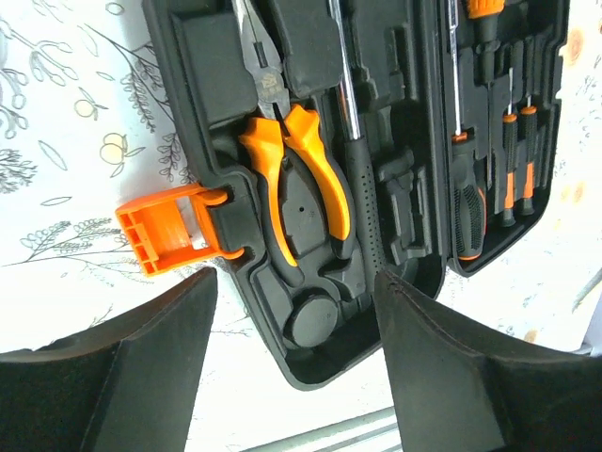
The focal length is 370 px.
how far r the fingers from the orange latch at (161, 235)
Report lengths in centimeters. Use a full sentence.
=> Right now, the orange latch at (161, 235) is 6.9 cm from the gripper tips.
